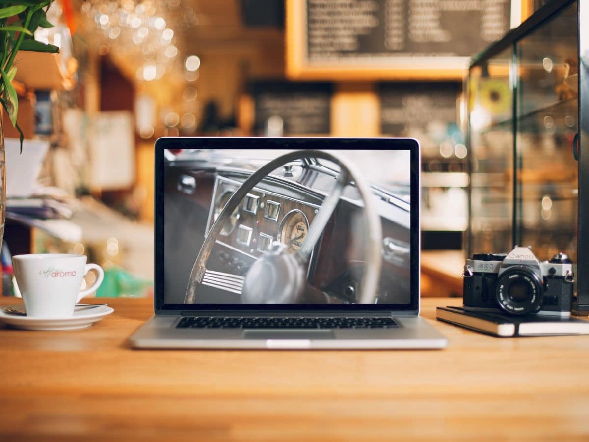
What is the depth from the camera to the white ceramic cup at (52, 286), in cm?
69.6
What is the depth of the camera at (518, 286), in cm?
74.6
